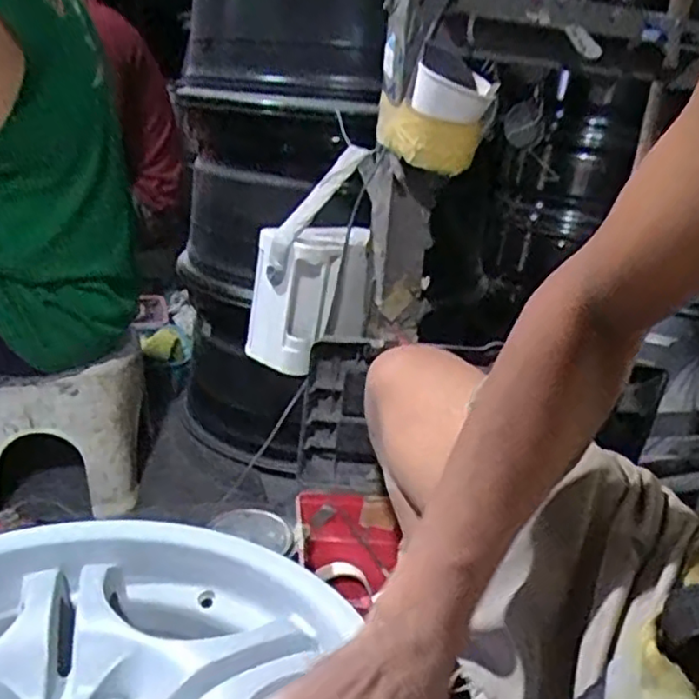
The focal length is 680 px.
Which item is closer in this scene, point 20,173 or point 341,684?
point 341,684

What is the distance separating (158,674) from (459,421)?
29.9cm

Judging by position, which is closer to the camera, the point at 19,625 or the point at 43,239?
the point at 19,625

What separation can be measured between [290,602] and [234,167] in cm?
62.8

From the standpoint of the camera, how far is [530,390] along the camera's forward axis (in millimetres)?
404

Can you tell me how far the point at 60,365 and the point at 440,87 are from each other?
577 millimetres

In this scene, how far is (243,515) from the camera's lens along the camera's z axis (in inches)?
30.73

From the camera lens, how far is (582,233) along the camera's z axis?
171.4cm

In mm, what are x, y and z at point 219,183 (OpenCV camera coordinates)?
(-190, -244, 995)

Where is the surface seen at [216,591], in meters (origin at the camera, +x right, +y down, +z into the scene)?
(-0.123, 0.224, 0.628)

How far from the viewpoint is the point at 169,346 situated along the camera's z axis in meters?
1.237

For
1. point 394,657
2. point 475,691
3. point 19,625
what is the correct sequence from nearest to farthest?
1. point 394,657
2. point 475,691
3. point 19,625

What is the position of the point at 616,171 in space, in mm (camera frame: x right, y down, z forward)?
(657, -437, 1670)

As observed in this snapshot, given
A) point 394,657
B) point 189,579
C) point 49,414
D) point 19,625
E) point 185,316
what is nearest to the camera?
point 394,657

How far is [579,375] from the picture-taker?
1.297 ft

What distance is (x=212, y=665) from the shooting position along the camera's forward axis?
505 millimetres

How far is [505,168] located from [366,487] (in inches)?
43.67

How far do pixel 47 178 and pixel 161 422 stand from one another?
54.7 cm

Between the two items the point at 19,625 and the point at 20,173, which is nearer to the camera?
the point at 19,625

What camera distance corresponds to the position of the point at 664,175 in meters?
0.338

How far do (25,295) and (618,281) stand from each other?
25.73 inches

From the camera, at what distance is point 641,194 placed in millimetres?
355

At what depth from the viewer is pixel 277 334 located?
2.541 ft
